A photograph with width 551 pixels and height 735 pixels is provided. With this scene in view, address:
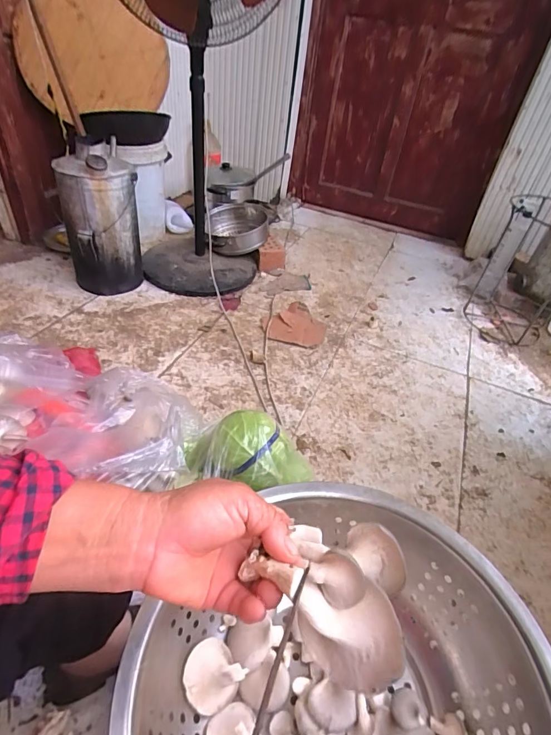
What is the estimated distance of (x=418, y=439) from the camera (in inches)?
39.26

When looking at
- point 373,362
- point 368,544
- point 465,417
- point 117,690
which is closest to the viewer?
point 368,544

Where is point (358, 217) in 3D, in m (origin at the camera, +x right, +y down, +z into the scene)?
(0.396, -0.711, 1.940)

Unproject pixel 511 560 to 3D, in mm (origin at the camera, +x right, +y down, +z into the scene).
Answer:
(458, 375, 791)

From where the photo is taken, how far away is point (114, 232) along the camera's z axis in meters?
1.172

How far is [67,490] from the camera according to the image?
256mm

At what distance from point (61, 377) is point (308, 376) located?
61.9cm

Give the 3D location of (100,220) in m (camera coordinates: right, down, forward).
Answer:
(-0.491, -0.411, 1.143)

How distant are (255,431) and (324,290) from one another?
888 mm

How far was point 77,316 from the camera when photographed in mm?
1198

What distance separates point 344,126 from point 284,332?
1.096 m

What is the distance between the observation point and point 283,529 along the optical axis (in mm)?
272

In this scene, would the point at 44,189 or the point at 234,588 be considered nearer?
the point at 234,588

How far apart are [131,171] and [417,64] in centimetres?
116.4

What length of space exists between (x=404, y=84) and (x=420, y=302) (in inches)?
33.84

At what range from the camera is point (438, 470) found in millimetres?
934

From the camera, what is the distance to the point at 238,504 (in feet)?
0.885

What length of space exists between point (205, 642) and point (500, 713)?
0.282 m

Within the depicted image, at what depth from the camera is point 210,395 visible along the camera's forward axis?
1041 mm

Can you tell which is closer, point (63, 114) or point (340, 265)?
point (63, 114)

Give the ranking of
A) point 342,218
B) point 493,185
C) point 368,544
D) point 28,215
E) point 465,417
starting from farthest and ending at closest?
point 342,218, point 493,185, point 28,215, point 465,417, point 368,544

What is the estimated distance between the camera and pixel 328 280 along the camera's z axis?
5.042 feet
